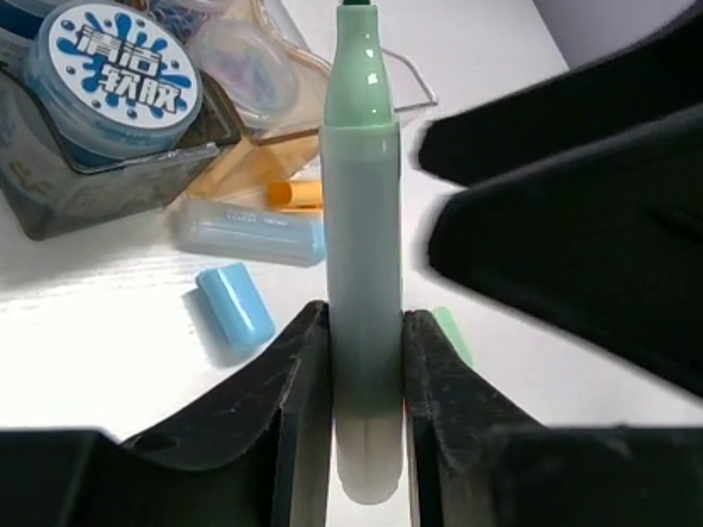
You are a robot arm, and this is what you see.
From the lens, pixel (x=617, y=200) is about 9.8 centimeters away.
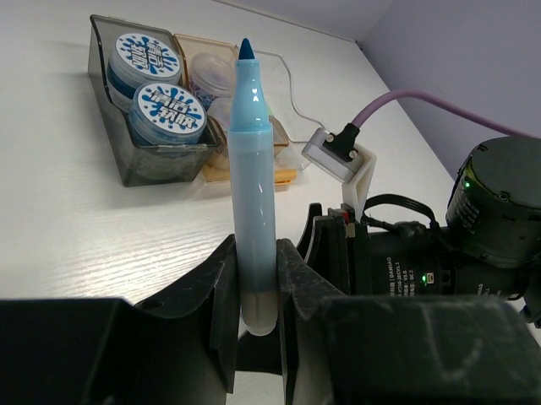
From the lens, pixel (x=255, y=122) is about 9.7 centimeters away.
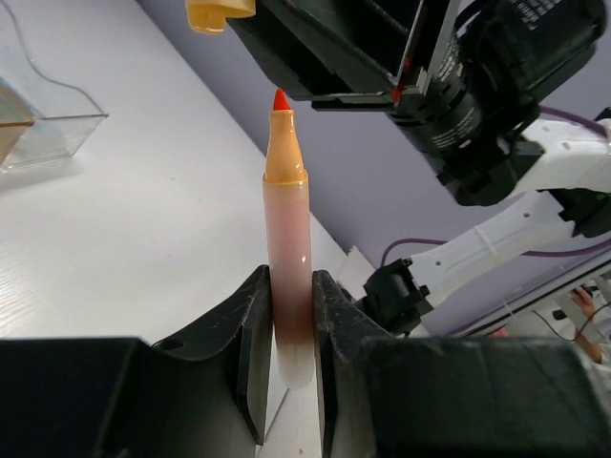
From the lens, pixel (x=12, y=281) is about 26.7 centimeters away.
